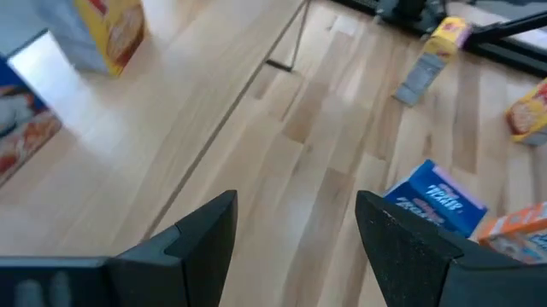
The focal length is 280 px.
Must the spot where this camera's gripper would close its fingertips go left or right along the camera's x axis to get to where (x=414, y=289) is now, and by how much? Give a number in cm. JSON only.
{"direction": "right", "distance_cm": 2.5}

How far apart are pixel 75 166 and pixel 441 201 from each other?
31.0 cm

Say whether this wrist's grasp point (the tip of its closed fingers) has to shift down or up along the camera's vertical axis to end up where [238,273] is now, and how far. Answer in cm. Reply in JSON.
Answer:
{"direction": "down", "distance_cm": 11.7}

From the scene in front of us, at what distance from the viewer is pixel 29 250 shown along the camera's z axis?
0.570ft

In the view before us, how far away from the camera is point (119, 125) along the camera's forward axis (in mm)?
225

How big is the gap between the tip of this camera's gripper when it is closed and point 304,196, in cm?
27.1

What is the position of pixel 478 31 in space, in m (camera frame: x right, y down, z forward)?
(0.408, -0.250, 0.551)

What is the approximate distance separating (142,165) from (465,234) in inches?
11.16

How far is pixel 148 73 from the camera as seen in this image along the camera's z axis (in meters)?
0.26

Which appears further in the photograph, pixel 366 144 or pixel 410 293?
pixel 366 144

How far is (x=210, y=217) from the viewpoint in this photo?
3.15 inches

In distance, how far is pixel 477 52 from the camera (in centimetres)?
57.5

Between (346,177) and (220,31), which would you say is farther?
(346,177)

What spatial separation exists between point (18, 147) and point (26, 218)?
0.05 meters

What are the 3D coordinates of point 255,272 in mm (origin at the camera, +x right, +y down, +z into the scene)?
(-24, 136, 322)

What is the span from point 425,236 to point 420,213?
0.775 feet

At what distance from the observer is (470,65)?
56.0cm

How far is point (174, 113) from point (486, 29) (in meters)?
0.63

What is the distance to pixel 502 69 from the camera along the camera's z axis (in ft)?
1.86

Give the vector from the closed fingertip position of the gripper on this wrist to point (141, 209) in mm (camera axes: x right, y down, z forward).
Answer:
(-105, 19, 87)

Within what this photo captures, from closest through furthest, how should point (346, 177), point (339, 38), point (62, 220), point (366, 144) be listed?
point (62, 220) → point (346, 177) → point (366, 144) → point (339, 38)

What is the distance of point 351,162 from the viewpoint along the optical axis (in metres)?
0.41

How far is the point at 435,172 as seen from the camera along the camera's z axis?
0.890ft

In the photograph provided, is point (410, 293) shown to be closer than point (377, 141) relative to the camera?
Yes

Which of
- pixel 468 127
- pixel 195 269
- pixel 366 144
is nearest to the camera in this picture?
pixel 195 269

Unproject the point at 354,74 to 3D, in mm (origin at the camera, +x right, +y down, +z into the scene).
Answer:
(144, -148, 503)

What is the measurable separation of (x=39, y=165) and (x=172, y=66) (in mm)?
135
